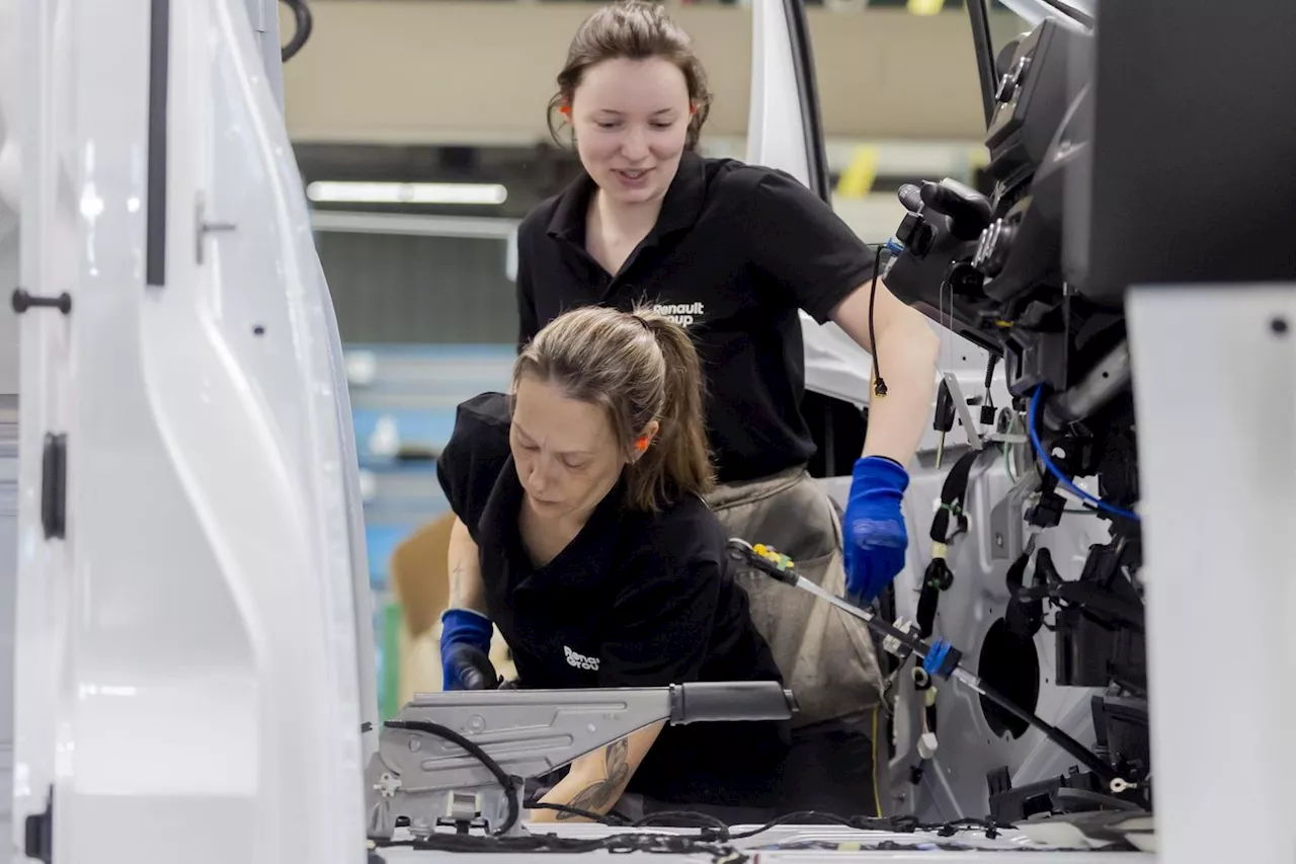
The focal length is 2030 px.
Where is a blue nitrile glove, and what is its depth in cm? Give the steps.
Position in the image: (874, 527)
Edge pixels: (866, 602), (882, 457)
Size in pixels = sqrt((882 - 866)^2 + (602 - 457)^2) = 146 px
True size ≈ 21.7 cm
Distance from the camera = focal length * true size / size in pixels = 2030 * 21.7 / 146 = 301.7 cm
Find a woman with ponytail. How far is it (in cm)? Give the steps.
Position in the image: (608, 559)
Edge pixels: (542, 329), (678, 808)
Size in pixels = sqrt((678 - 542)^2 + (808 - 329)^2) = 498 px
True size ≈ 71.4 cm
Distance from the camera = focal length * true size / size in pixels = 2030 * 71.4 / 498 = 291.0 cm
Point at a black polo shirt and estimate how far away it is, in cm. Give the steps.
Position in the image: (620, 611)
Edge pixels: (457, 416), (776, 802)
Size in pixels = sqrt((776 - 457)^2 + (802 - 416)^2) = 501 px
True size ≈ 72.3 cm
Distance from the camera = focal length * true size / size in pixels = 2030 * 72.3 / 501 = 293.0 cm
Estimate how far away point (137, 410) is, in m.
2.122
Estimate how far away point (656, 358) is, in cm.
291.1
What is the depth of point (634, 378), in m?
2.875
